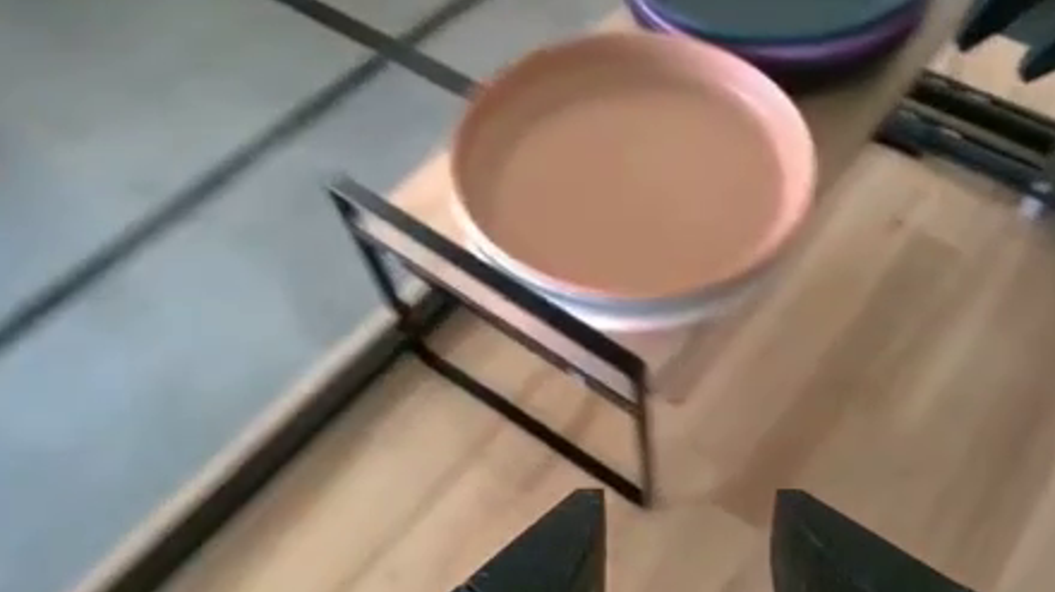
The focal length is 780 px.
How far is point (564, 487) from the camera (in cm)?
50.6
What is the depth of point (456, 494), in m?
0.504
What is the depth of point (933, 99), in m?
0.674
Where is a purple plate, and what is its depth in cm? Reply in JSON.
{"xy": [804, 56], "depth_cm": 43.7}
